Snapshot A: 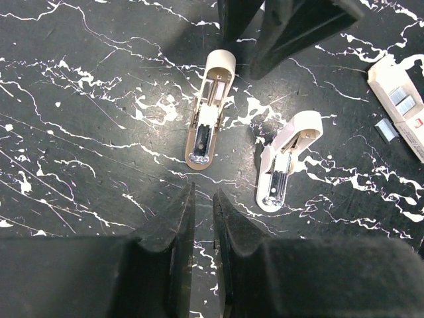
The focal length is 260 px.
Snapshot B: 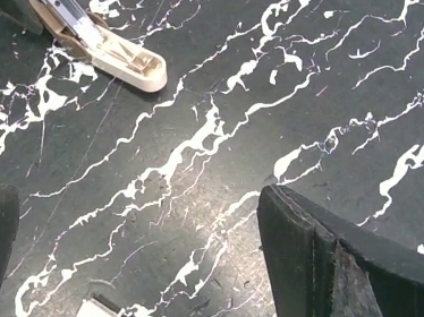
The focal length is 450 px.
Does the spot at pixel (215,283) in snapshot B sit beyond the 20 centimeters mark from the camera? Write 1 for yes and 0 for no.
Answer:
1
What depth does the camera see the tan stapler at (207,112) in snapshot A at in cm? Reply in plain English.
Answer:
Relative to the camera, the tan stapler at (207,112) in snapshot A sits at a depth of 23.2 centimeters.
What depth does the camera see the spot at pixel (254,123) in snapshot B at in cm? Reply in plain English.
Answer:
Along the camera's viewing axis, the spot at pixel (254,123) in snapshot B is 32.3 centimeters out.
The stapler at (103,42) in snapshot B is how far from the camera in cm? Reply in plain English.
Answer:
The camera sees the stapler at (103,42) in snapshot B at a depth of 30.6 centimeters.
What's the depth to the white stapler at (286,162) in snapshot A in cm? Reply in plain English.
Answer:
The depth of the white stapler at (286,162) in snapshot A is 24.5 centimeters.
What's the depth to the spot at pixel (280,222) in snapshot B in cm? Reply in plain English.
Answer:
Relative to the camera, the spot at pixel (280,222) in snapshot B sits at a depth of 12.9 centimeters.
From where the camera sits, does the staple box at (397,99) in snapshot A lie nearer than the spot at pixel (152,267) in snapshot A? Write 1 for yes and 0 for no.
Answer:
0
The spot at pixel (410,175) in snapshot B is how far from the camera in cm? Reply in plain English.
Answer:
The photo places the spot at pixel (410,175) in snapshot B at a depth of 32.5 centimeters.
